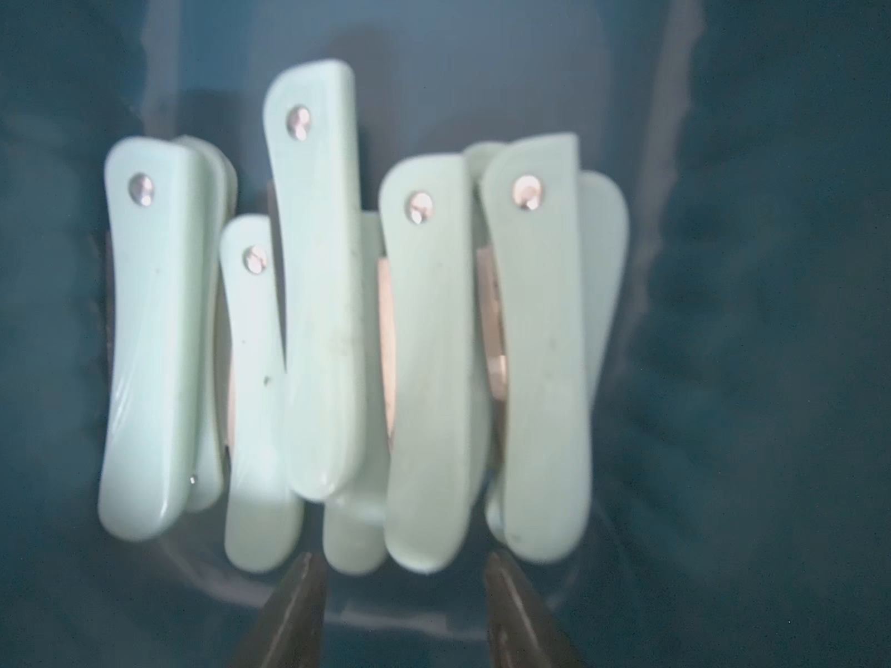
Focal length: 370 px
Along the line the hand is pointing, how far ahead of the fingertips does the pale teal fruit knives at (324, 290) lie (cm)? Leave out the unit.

2.3

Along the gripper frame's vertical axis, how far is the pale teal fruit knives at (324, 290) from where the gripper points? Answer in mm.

60 up

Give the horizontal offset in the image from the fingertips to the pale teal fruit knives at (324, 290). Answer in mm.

20 left

